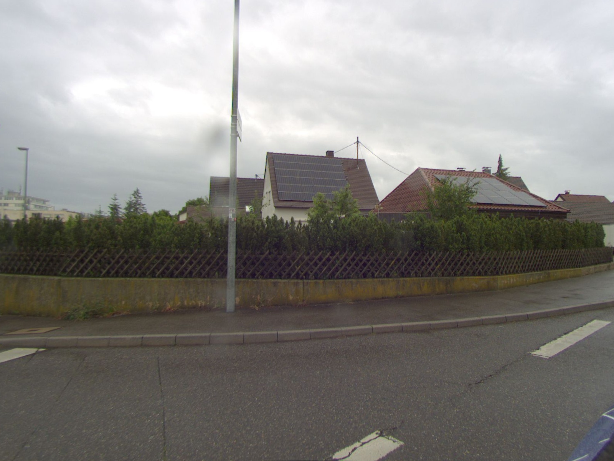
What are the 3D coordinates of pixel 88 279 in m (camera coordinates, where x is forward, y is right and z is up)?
(7.82, -4.46, -0.96)

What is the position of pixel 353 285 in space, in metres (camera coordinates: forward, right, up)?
(8.07, 0.99, -1.11)

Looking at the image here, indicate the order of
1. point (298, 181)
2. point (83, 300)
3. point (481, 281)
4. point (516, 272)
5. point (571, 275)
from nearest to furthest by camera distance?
point (83, 300), point (481, 281), point (516, 272), point (571, 275), point (298, 181)

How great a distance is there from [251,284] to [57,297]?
3.95m

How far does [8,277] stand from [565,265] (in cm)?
1465

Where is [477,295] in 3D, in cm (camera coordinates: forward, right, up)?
(856, 385, -140)

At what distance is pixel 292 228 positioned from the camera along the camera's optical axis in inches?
329

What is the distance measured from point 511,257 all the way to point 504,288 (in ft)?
3.53

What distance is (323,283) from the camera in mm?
7906

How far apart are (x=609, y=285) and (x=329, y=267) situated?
7.63m

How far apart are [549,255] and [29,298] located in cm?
1383

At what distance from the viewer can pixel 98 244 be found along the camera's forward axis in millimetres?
7918

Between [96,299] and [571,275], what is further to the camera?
[571,275]

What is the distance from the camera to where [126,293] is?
779 cm

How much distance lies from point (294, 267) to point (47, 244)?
5.46 metres

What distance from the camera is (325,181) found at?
32.8 meters

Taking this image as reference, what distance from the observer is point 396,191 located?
924 inches

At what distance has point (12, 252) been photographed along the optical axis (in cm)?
835

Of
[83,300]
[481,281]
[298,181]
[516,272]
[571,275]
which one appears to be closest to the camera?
[83,300]

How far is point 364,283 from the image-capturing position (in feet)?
26.8

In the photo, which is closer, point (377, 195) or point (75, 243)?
point (75, 243)

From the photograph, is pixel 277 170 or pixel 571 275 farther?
pixel 277 170

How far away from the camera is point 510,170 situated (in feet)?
145
